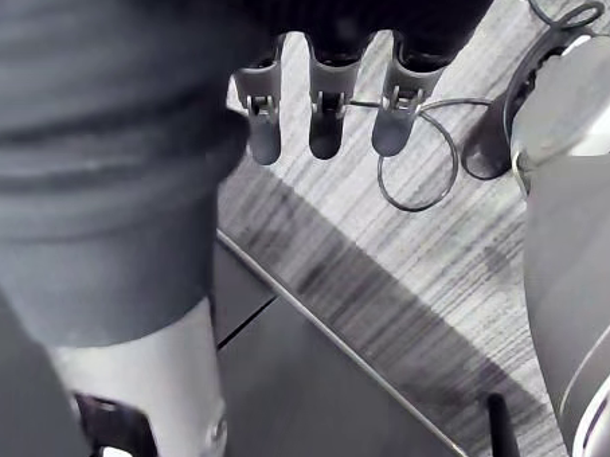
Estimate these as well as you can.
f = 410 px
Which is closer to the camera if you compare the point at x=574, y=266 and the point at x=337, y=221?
the point at x=574, y=266
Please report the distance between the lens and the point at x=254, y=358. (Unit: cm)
33.5 cm
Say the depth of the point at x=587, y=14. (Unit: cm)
45.9 cm
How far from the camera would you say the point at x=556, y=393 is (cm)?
14.1 cm
